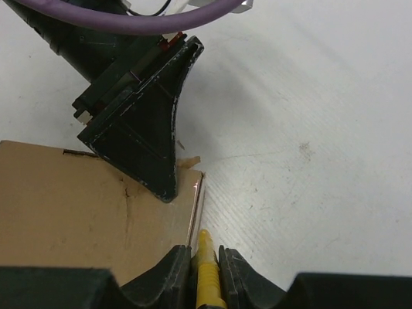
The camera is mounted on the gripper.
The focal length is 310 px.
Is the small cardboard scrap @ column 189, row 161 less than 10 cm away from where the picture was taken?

no

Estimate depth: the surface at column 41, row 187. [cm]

25 cm

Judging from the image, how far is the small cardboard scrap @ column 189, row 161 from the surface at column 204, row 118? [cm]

9 cm

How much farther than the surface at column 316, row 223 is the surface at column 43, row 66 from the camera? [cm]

7 cm

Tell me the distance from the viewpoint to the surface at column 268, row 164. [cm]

31 cm

